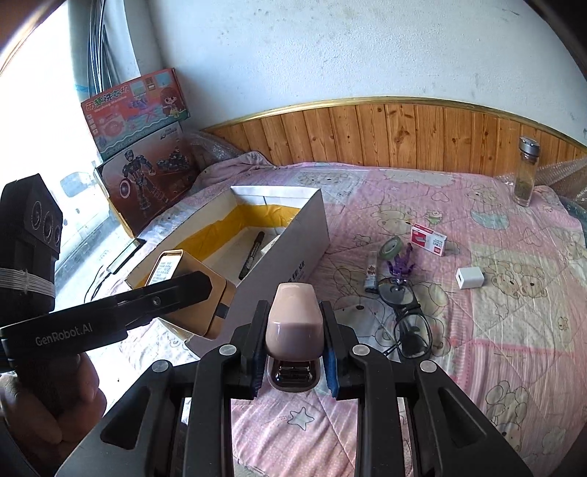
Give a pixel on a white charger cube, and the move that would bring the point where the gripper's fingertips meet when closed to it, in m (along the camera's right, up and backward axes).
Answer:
[469, 277], offset (0.270, -0.008, -0.139)

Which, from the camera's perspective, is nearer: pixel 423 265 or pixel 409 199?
pixel 423 265

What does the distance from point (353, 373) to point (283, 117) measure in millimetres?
821

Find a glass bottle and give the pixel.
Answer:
(525,176)

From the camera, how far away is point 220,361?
71mm

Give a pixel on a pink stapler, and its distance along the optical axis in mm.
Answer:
(293, 312), 92 mm

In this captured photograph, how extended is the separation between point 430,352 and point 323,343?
0.755ft

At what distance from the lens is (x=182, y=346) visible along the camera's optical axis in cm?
32.2

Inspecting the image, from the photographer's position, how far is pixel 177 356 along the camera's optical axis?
307mm

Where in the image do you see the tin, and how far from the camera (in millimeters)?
[219, 285], 150 millimeters

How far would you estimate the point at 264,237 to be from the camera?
0.501 meters

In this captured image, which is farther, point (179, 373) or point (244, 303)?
point (244, 303)

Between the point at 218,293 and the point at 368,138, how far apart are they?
681 millimetres

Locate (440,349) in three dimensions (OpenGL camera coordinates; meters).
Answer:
(0.190, -0.129, -0.225)

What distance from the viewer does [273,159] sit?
852 mm

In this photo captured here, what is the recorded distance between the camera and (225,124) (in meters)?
0.826

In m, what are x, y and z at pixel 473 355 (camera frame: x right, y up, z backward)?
(0.235, -0.139, -0.199)

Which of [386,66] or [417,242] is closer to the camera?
[417,242]

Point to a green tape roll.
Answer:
(390, 247)

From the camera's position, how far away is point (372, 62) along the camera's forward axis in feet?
1.500

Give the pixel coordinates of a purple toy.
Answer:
(401, 266)

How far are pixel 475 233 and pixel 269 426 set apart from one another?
490 millimetres

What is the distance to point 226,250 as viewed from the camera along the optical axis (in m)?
0.500
